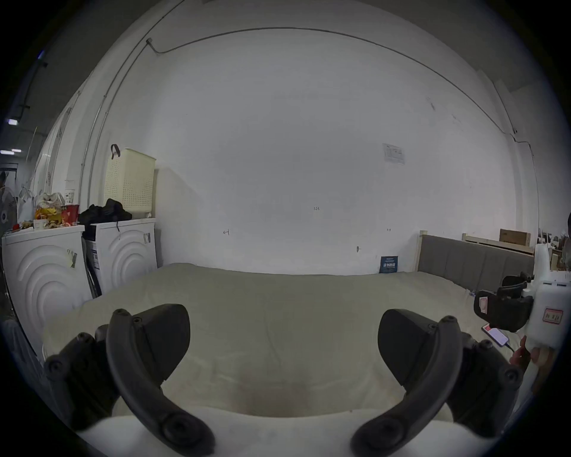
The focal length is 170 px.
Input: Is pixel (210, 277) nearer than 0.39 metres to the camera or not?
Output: no
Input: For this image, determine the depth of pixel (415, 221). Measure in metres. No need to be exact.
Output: Pixel (415, 221) sits about 1.16 metres away.
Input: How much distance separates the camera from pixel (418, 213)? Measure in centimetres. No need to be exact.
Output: The depth is 116 centimetres.
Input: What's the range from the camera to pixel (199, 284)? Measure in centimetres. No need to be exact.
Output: The camera is 82 centimetres from pixel (199, 284).
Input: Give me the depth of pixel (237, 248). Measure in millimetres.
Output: 1181 millimetres, roughly.
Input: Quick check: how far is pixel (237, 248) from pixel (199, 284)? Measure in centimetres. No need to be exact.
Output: Around 42 centimetres, point to point.
